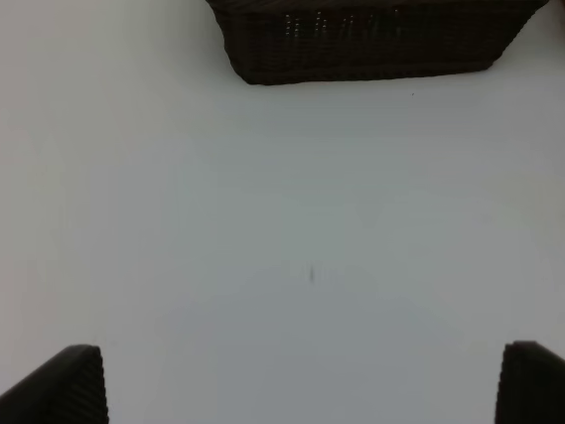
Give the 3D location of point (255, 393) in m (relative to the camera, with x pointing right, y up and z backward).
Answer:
(-0.017, -0.114, -0.377)

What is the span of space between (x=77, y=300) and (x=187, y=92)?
0.208 meters

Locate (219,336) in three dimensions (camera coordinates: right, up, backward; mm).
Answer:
(-41, -82, -397)

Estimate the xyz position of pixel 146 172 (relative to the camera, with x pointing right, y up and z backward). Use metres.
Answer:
(-0.106, 0.031, -0.472)

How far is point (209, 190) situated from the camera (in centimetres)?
46.5

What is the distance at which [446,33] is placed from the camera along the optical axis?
499 millimetres

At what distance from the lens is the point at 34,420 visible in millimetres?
93

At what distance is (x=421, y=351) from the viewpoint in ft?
1.309

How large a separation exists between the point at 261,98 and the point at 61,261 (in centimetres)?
21.6

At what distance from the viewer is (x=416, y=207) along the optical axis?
0.467 m

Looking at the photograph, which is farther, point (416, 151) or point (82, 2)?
point (82, 2)

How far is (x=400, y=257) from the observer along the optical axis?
1.443 ft

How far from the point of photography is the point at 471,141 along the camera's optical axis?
1.673 ft

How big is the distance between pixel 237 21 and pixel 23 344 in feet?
0.897

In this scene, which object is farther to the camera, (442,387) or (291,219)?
(291,219)

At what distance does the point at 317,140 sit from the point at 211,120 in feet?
0.298

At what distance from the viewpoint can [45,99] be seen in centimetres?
50.9

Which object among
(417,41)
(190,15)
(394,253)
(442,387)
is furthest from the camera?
(190,15)

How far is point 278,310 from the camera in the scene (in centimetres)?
41.0

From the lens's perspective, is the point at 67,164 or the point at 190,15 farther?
the point at 190,15

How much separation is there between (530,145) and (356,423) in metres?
0.285

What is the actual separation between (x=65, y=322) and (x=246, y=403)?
131 mm

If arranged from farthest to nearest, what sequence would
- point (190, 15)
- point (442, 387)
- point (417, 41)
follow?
point (190, 15), point (417, 41), point (442, 387)
